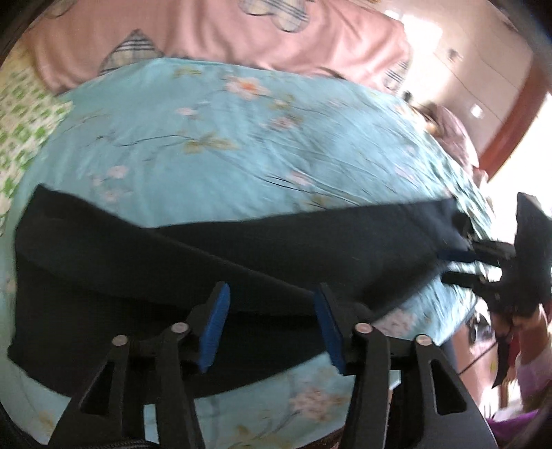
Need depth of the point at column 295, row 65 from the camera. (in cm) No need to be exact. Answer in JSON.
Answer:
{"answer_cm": 48}
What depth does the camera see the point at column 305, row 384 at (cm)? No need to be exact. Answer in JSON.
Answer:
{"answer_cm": 16}
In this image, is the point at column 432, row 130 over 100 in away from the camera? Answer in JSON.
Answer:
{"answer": false}
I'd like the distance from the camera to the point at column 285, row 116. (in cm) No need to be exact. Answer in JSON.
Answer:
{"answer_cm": 37}
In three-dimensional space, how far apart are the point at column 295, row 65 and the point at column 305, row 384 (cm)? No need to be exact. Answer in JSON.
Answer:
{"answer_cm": 71}
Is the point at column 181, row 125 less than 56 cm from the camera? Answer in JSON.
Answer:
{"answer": true}
